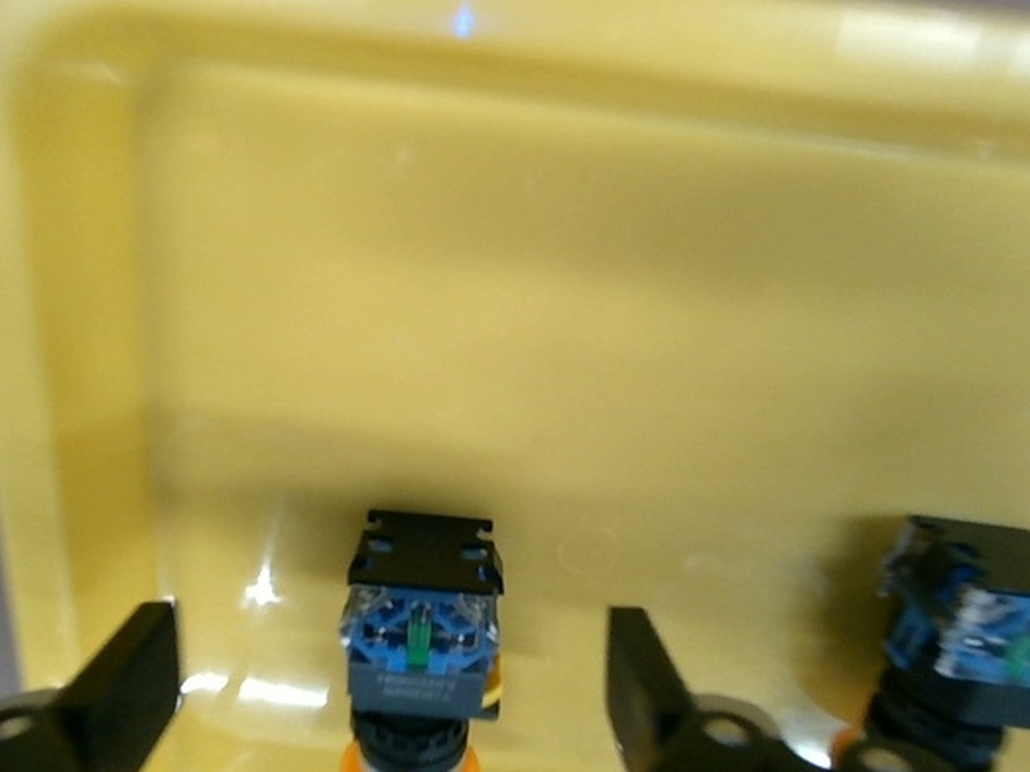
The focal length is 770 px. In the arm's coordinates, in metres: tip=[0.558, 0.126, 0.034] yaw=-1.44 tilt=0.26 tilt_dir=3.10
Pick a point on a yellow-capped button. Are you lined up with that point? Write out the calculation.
Yellow-capped button: pixel (424, 644)
Where the gripper would land: (407, 589)
Error right in the picture ≈ 0.005 m
Error up in the picture ≈ -0.012 m
Picture right, in the arm's axes = (cos(yaw), sin(yaw)) = (cos(-1.44), sin(-1.44)) = (0.130, -0.991)
Picture up, in the arm's axes = (-sin(yaw), cos(yaw)) = (0.991, 0.130)
Move = error right * picture right + error up * picture up = 0.005 * (0.130, -0.991) + (-0.012) * (0.991, 0.130) = (-0.011, -0.007) m
Goal = tip + move = (0.558, 0.126) + (-0.011, -0.007) = (0.547, 0.119) m
Distance to move = sqrt((-0.011)^2 + (-0.007)^2) = 0.013 m
Lined up (within 0.02 m)? 0.013 < 0.02, so yes
